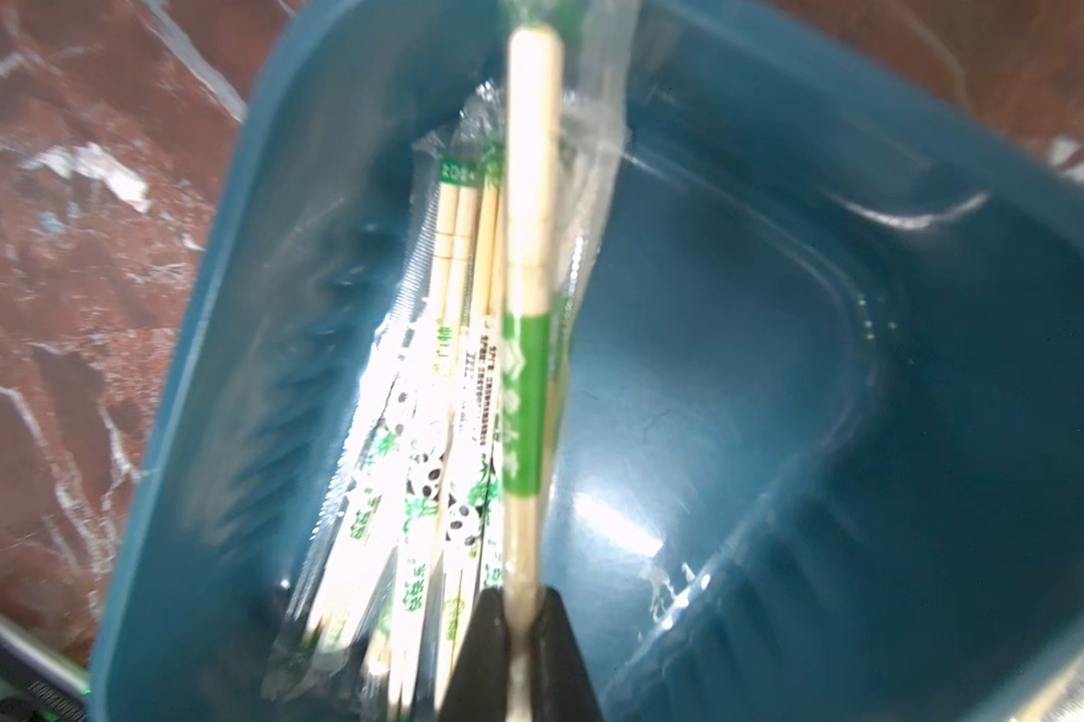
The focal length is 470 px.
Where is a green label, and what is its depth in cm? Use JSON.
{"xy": [523, 331], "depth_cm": 6.2}
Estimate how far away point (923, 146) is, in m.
0.064
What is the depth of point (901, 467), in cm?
11.3
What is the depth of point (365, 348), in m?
0.152
